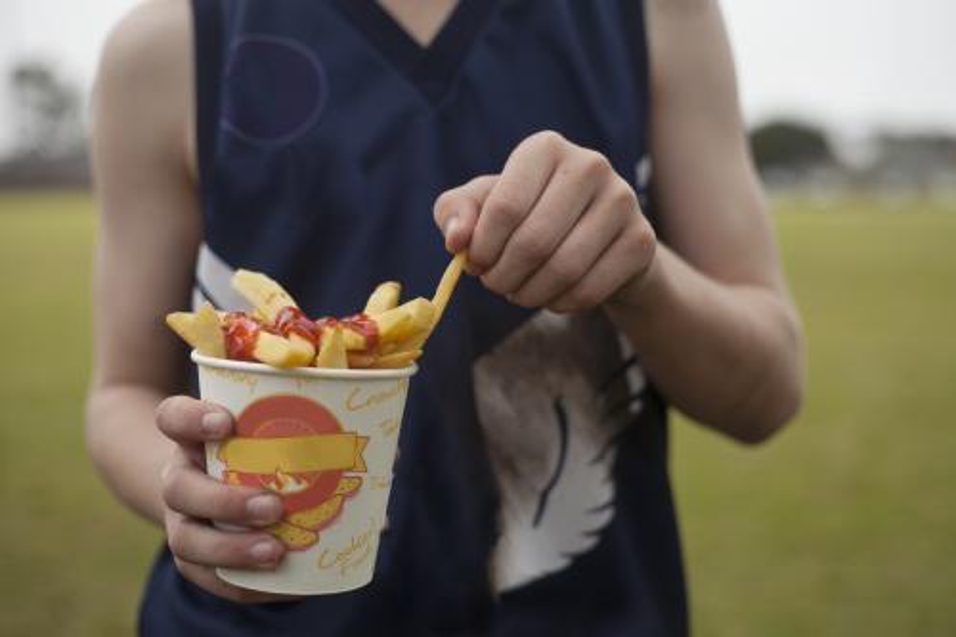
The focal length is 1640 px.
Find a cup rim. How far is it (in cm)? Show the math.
Pixel: (303, 370)
Endpoints: (194, 362), (413, 373)
Apparent span = √((413 - 194)² + (373 - 362)²) = 219 px
Physical span ≈ 8.7 cm
Depth = focal length · physical span / apparent span = 1640 · 8.7 / 219 = 65.2 cm
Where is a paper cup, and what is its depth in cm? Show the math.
Pixel: (310, 463)
Endpoints: (289, 370), (339, 592)
Apparent span = √((339 - 289)² + (592 - 370)²) = 228 px
Physical span ≈ 9.1 cm
Depth = focal length · physical span / apparent span = 1640 · 9.1 / 228 = 65.5 cm
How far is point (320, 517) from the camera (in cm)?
66.2
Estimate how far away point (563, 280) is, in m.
0.640
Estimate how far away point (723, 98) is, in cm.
82.4
